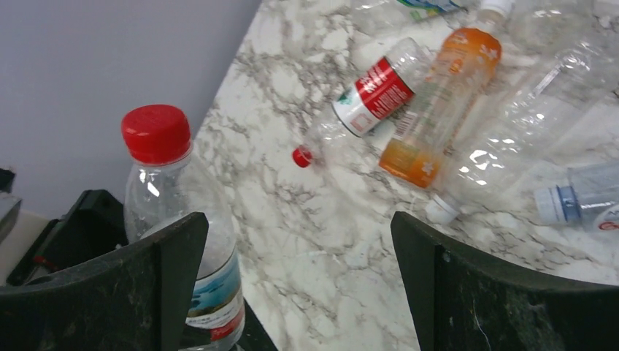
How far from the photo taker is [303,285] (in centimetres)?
47.8

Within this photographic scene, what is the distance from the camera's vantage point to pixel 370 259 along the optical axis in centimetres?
41.6

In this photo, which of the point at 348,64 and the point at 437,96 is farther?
the point at 348,64

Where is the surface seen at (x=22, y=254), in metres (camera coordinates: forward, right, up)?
(0.204, -0.189, -0.050)

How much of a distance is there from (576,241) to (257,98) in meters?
0.54

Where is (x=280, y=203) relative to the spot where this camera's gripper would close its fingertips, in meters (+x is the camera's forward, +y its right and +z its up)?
(0.390, -0.046, -0.026)

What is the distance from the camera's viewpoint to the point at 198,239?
13.8 cm

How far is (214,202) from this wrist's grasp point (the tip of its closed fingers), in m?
0.07

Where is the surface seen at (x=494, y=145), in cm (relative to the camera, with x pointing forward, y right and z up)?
(33.2, 19.3, 3.4)

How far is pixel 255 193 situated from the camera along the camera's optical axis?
0.58m

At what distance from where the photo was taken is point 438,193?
0.34 meters

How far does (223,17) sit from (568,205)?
712 millimetres

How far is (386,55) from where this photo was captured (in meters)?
0.39

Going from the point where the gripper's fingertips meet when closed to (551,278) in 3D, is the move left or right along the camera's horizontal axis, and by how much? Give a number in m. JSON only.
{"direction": "right", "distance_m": 0.064}

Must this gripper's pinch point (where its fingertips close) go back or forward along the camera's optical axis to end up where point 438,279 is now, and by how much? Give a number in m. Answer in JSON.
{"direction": "back", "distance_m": 0.051}

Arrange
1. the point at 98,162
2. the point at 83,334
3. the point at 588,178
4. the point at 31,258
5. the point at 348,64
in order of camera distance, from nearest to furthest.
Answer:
the point at 83,334 < the point at 31,258 < the point at 588,178 < the point at 348,64 < the point at 98,162

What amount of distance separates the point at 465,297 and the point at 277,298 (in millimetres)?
466

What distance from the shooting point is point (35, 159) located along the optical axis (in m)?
0.62

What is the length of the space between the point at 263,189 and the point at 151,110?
416 mm

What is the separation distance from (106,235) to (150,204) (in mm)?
109

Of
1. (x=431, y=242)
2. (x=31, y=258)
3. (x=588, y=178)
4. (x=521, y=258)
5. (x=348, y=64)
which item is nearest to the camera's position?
(x=431, y=242)

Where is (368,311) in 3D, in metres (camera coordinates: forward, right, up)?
(0.405, 0.072, -0.172)

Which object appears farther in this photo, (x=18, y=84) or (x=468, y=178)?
(x=18, y=84)

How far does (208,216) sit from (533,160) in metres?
0.32

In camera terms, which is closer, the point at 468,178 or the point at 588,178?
the point at 588,178

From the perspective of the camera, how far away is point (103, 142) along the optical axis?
68.0cm

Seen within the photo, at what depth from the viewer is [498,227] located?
1.089ft
